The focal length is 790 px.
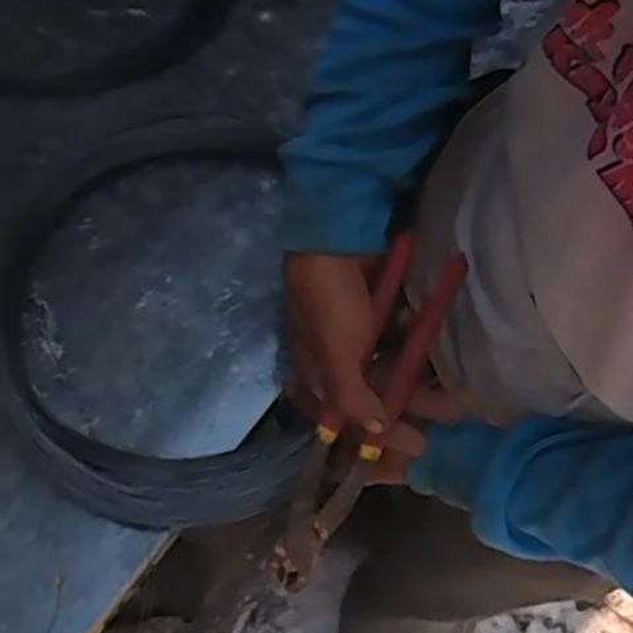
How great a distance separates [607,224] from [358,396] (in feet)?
0.567

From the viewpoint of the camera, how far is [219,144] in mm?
619

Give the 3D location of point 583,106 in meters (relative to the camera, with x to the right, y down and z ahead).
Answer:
(0.114, -0.090, 0.335)

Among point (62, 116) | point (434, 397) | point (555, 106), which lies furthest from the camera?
point (62, 116)

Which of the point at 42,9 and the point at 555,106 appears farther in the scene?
the point at 42,9

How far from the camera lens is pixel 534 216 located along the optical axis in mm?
396

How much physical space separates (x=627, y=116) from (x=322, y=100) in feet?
0.597

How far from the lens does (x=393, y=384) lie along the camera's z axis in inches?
18.10

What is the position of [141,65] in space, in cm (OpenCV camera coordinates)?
(-14.6, -21.0, 64.0)

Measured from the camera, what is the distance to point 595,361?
37.5cm

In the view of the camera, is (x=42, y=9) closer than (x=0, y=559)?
No

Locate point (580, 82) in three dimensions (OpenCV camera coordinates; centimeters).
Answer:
(11.0, -9.8, 32.7)

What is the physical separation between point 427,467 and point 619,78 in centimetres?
26.6

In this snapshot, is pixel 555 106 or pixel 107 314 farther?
pixel 107 314

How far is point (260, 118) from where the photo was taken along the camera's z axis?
628 mm

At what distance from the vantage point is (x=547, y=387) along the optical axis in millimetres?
467

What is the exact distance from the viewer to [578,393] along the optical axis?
1.488 ft

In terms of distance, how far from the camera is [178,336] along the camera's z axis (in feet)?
1.847

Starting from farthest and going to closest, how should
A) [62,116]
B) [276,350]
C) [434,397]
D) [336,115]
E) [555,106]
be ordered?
[62,116]
[276,350]
[434,397]
[336,115]
[555,106]

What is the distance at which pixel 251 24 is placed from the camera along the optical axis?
66.9 centimetres

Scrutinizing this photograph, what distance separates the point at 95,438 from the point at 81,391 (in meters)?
0.036

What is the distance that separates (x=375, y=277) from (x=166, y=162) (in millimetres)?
240

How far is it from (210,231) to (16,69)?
223 mm
